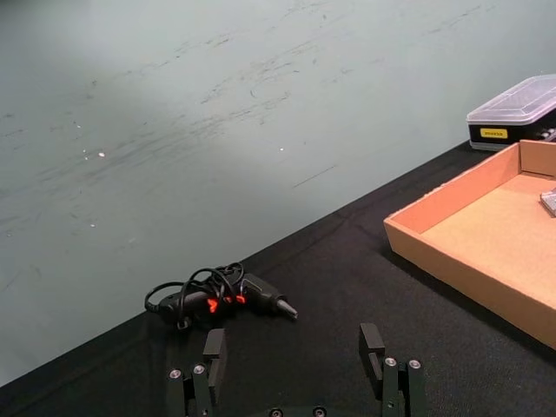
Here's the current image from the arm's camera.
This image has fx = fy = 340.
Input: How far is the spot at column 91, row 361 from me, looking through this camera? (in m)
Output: Roughly 0.385 meters from the viewpoint.
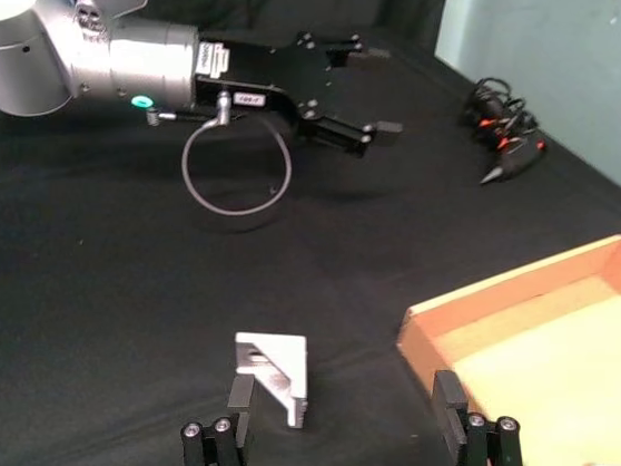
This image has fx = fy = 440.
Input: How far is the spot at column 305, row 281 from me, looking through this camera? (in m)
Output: Roughly 0.327 meters from the viewpoint.
